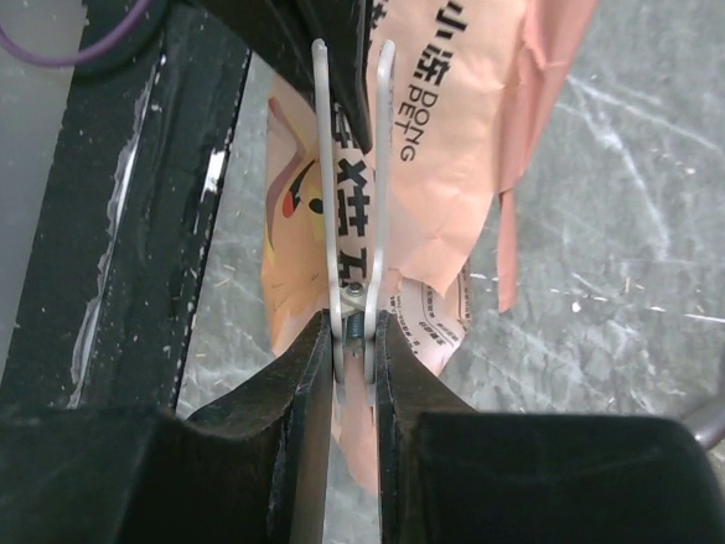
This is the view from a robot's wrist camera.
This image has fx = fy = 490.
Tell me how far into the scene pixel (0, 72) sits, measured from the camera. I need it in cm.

34.4cm or so.

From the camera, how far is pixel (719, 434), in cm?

Roughly 28.0cm from the viewpoint.

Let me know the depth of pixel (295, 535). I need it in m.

Somewhere near 0.076m.

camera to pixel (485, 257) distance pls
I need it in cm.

33.3cm from the camera.

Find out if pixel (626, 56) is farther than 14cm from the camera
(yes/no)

Yes

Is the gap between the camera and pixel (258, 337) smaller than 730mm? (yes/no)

Yes

